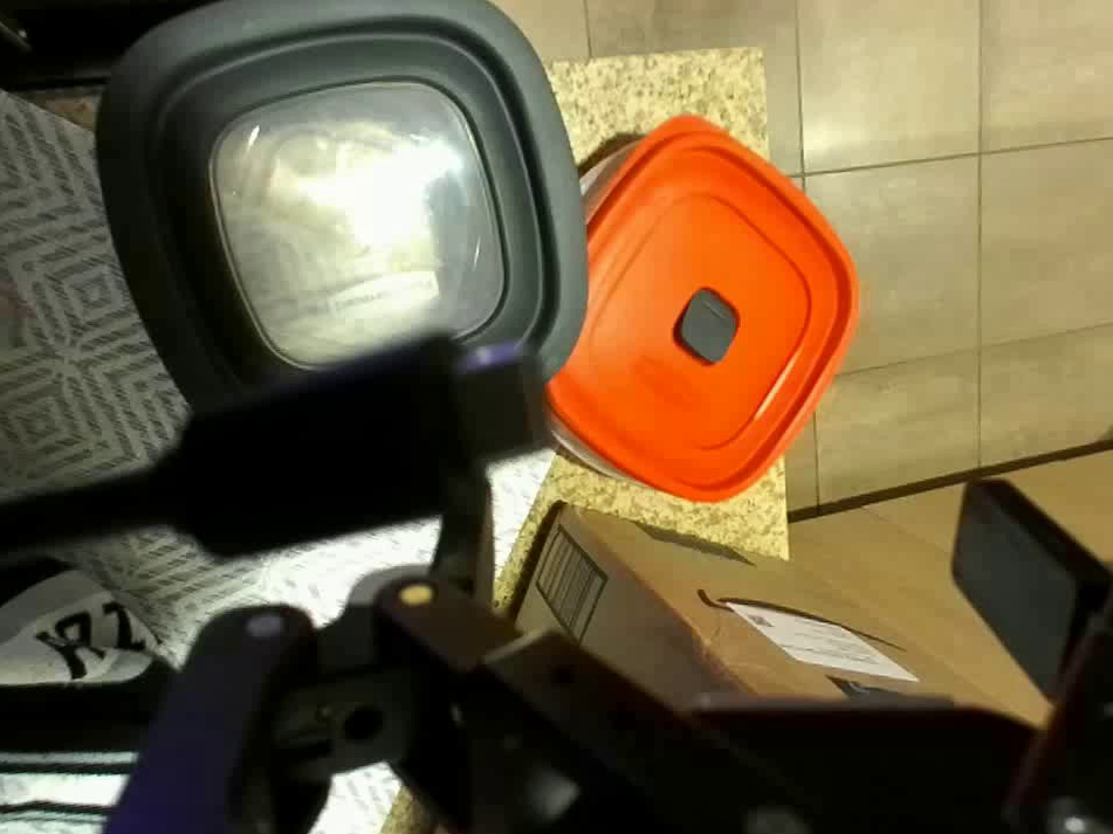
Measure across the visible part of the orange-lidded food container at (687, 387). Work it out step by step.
Actual span ≈ 16.7 cm
Edges: (644, 482), (759, 157)
Apparent span = √((759 - 644)² + (482 - 157)²) = 345 px
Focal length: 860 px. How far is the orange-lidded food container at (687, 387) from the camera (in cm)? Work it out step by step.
Depth = focal length × actual span / apparent span = 860 × 16.7 / 345 = 41.6 cm
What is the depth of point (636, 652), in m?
0.362
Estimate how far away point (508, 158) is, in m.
0.356
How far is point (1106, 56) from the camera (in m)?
1.531
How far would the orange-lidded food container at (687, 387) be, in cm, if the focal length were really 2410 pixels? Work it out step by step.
Depth = focal length × actual span / apparent span = 2410 × 16.7 / 345 = 116.7 cm
